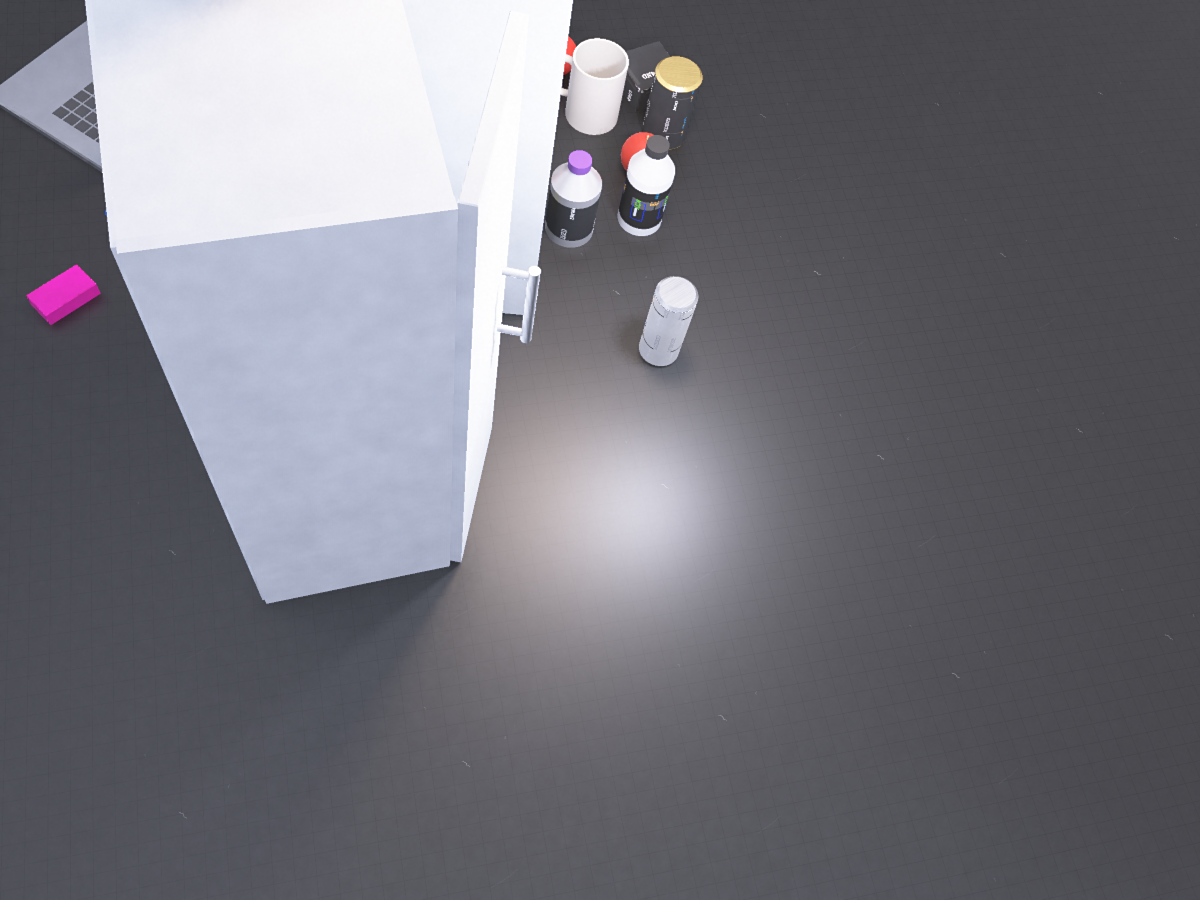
The depth of the bottle @ (573, 201) is 1.43 meters.
Looking through the camera, the can @ (668, 320) is about 1.35 meters away.
Measured from the camera, the block @ (63, 294) is 1.36 meters away.
